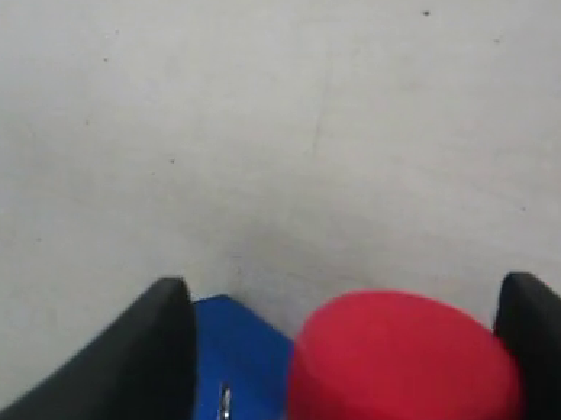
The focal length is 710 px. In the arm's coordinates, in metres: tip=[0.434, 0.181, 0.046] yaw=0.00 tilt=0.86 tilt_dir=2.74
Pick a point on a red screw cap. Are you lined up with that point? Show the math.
Red screw cap: pixel (400, 397)
Where the gripper would land if lowered vertically: (514, 274)
Offset right in the image ≈ 0.028 m (measured in the arm's xy plane; from this camera angle, the point appears left of the landing spot)
Offset up in the image ≈ 0.002 m
Image right, in the arm's axes = (cos(yaw), sin(yaw)) = (cos(0.00), sin(0.00)) = (1.000, 0.000)
Image up, in the arm's axes = (-sin(yaw), cos(yaw)) = (0.000, 1.000)
Move = offset right · image right + offset up · image up = 0.028 · (1.000, 0.000) + 0.002 · (0.000, 1.000) = (0.028, 0.002) m
Goal = tip + move = (0.434, 0.181) + (0.028, 0.002) = (0.462, 0.183) m
Distance to move = √(0.028² + 0.002²) = 0.028 m
Lined up (within 0.02 m)? 0.028 ≥ 0.02, so no
